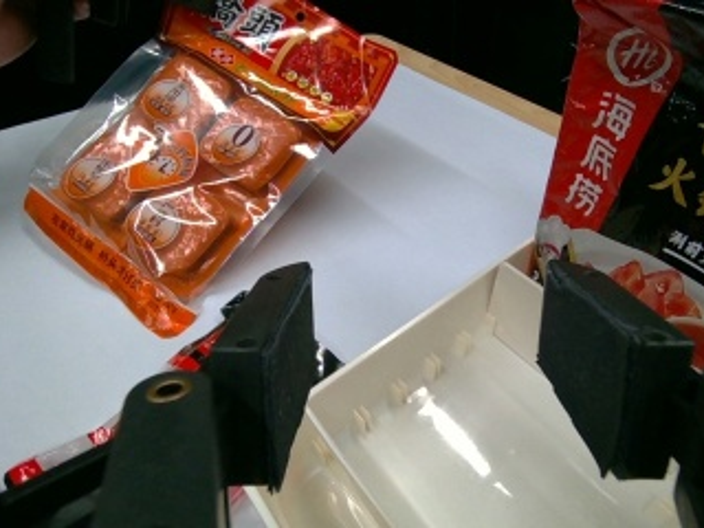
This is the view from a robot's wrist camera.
For point (610, 185) and point (641, 390), whose distance to the camera is larger? point (610, 185)
Please report the distance between the lens and point (460, 155). [inches] Roughly is fine. 17
Okay, point (212, 328) versus point (412, 115): which one's closer to the camera? point (212, 328)
Calculate the distance from point (641, 390) to point (212, 328). [inches] Roughly is fine. 11
between point (381, 432) and point (685, 331) which is further from camera point (381, 432)
